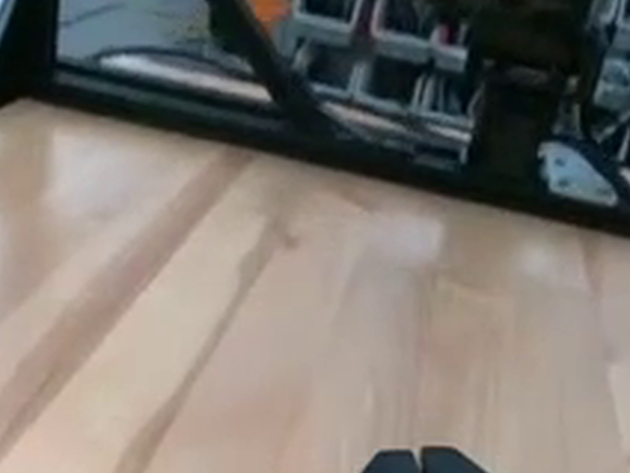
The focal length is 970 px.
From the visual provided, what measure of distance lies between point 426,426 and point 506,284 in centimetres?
18.0

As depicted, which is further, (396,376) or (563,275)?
(563,275)

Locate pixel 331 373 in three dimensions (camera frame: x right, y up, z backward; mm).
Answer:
(7, -63, -433)

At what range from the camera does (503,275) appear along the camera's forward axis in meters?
0.580

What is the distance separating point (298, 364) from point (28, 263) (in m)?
0.148

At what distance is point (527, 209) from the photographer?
2.265 ft

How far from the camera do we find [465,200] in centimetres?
69.7

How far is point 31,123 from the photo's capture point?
2.225 ft

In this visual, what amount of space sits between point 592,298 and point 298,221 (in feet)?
0.602

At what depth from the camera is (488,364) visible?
47.0 centimetres

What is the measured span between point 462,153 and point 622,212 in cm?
12.3

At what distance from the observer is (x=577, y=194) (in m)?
0.686

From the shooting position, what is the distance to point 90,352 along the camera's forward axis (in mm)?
412

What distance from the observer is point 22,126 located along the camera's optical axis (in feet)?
2.195

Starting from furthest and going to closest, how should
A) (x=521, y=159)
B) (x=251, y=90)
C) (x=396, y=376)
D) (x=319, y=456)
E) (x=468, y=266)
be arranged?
(x=251, y=90) > (x=521, y=159) > (x=468, y=266) > (x=396, y=376) > (x=319, y=456)

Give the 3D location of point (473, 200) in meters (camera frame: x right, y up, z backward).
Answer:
(0.114, 0.024, -0.695)

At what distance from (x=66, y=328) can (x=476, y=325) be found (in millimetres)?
212

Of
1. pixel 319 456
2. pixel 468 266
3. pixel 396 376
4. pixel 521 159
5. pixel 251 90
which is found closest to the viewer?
pixel 319 456

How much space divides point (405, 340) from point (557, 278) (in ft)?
0.511

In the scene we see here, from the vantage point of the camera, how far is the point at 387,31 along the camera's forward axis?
90.03 inches

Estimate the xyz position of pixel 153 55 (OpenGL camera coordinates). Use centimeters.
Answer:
(-14.3, 15.7, -86.5)

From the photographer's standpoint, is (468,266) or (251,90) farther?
(251,90)

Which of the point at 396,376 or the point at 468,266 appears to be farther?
the point at 468,266
